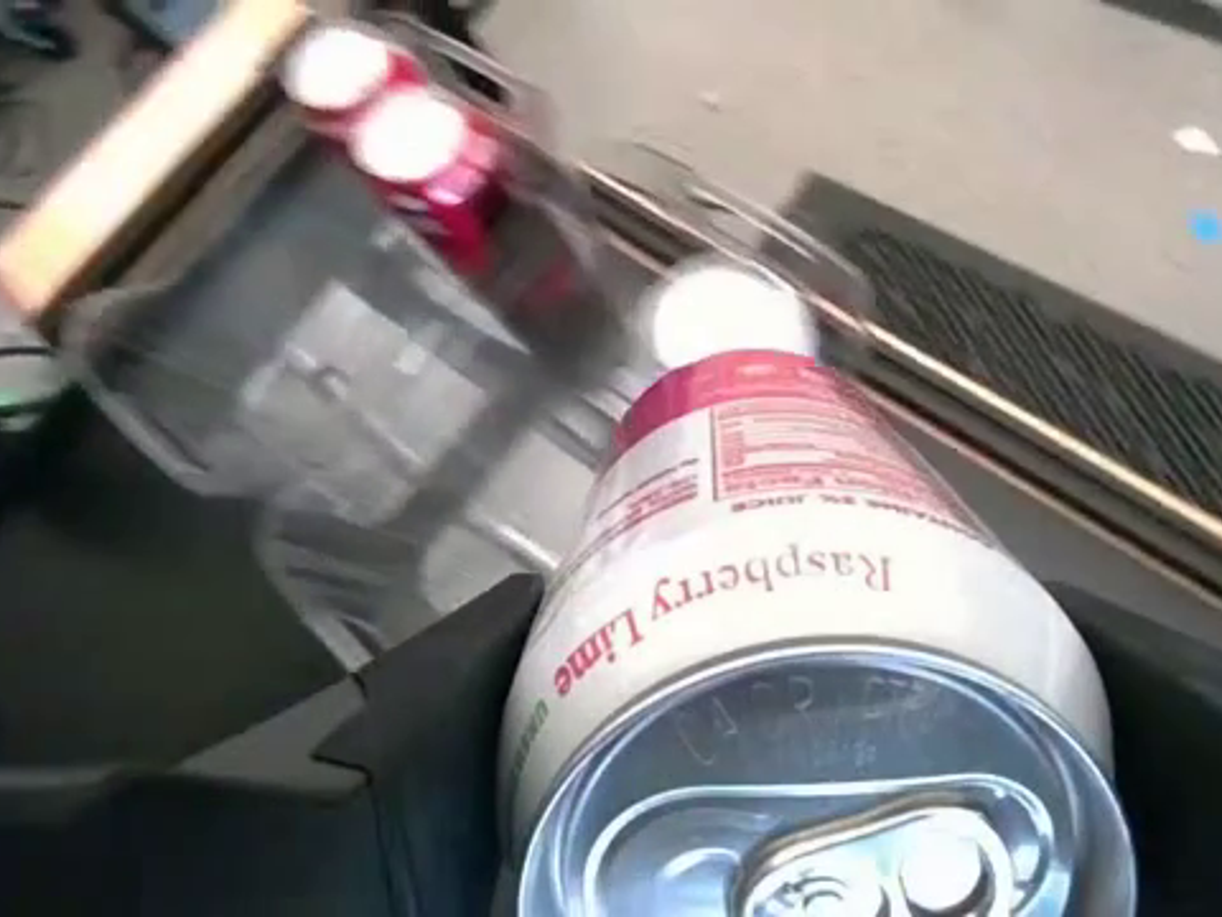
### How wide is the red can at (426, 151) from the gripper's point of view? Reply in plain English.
The real width of the red can at (426, 151) is roughly 7.5 cm.

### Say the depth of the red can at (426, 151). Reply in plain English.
The red can at (426, 151) sits 37.3 cm from the camera.

